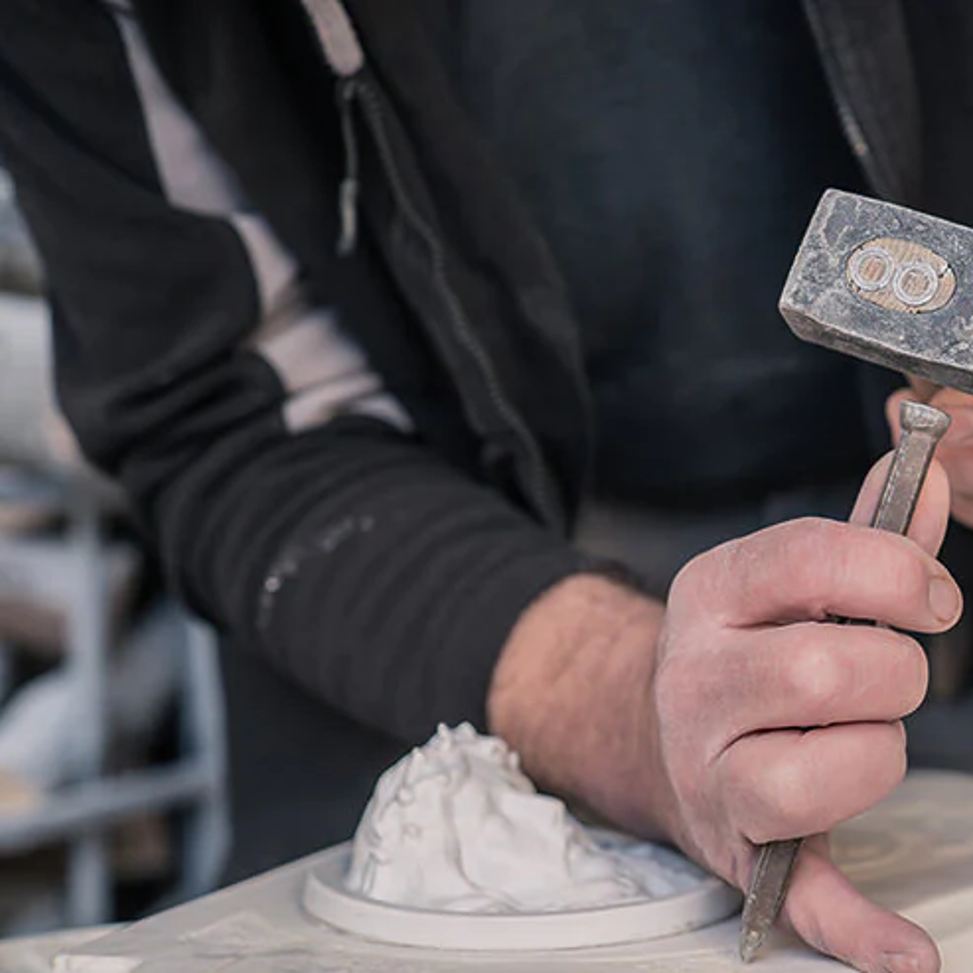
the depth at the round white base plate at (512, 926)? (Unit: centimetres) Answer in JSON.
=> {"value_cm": 94.1}
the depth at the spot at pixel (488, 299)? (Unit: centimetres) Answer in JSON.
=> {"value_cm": 122.2}
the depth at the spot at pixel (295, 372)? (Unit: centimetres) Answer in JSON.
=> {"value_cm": 126.1}
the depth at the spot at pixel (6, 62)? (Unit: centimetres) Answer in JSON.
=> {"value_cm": 116.8}
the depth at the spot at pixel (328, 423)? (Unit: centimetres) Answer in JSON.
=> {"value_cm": 125.8}
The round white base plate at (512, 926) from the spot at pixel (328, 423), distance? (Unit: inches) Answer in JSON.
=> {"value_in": 15.7}
